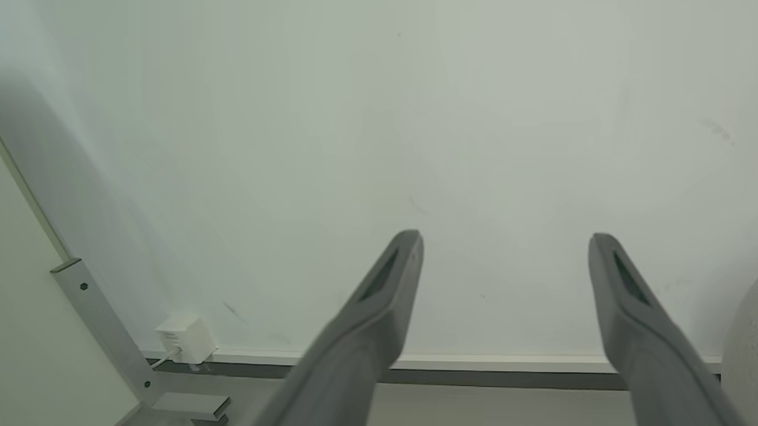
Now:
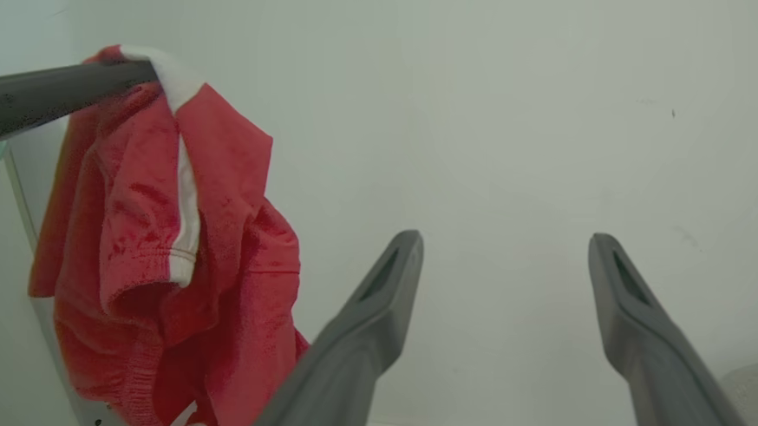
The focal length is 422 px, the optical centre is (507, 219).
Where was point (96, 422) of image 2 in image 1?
[145, 384]
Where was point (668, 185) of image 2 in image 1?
[693, 71]
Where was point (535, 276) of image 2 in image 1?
[554, 191]
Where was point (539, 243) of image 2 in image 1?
[555, 155]
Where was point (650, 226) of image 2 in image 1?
[676, 120]
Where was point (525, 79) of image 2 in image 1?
out of view
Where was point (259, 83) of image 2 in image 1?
[230, 17]
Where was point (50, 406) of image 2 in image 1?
[97, 375]
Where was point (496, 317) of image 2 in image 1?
[518, 239]
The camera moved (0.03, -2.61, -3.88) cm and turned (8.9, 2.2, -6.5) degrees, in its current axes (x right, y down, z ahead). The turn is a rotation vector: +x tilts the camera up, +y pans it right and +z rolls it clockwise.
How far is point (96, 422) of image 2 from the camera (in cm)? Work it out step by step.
Same point in image 1: (145, 384)
Lens distortion: too large to triangulate
Estimated depth ~ 74.1 cm
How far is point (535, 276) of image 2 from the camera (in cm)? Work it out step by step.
Same point in image 1: (554, 191)
Lens distortion: small
Corrected for the turn = (554, 191) rotated by (-8.9, -2.2, 6.5) degrees = (537, 261)
Parallax in y = 261 - 276 = -15 px
Pixels from centre = 261 - 219 = 42 px
Depth = (focal length * move down - pixels from centre * move ahead) / parallax = (422 * (-2.61) - 42 * (-3.88)) / (-15) = (-1101.42 - (-162.96)) / (-15) = -938.46 / (-15) = 62.6 cm
